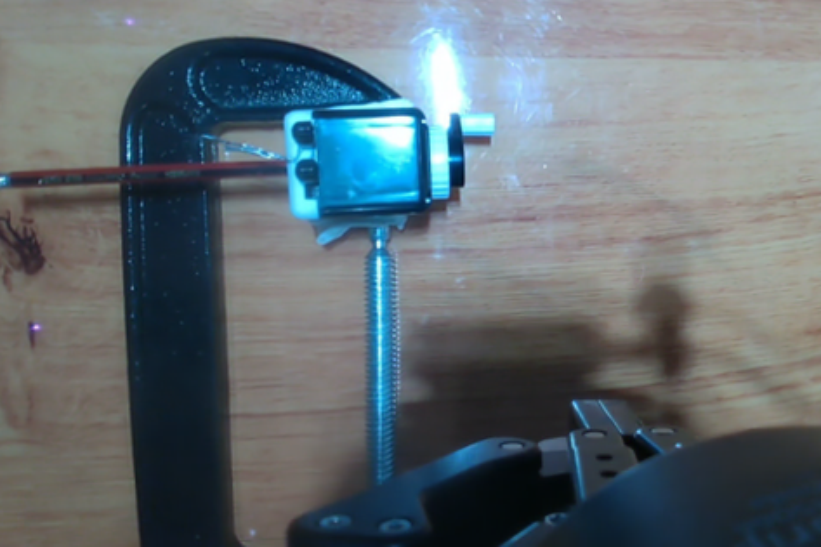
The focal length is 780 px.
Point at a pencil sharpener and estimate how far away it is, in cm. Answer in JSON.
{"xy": [375, 162], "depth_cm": 32.5}
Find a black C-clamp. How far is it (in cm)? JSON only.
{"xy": [224, 80], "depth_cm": 38.6}
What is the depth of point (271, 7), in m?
0.40
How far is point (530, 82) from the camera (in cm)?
40.4
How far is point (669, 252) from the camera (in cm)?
41.0
